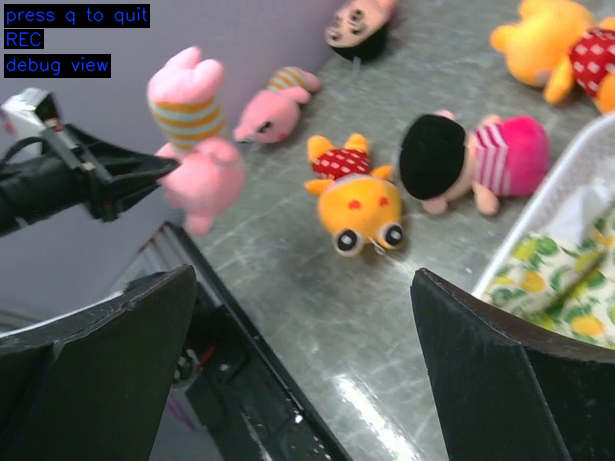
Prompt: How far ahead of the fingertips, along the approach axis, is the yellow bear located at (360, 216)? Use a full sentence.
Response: The gripper's remaining advance to be level with the yellow bear located at (360, 216) is 24.1 cm.

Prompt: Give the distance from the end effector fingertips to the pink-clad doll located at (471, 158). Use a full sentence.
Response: The separation between the fingertips and the pink-clad doll located at (471, 158) measures 37.1 cm.

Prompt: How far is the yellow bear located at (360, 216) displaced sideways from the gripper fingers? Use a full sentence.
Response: The left-right offset of the yellow bear located at (360, 216) with respect to the end effector is 6.2 cm right.

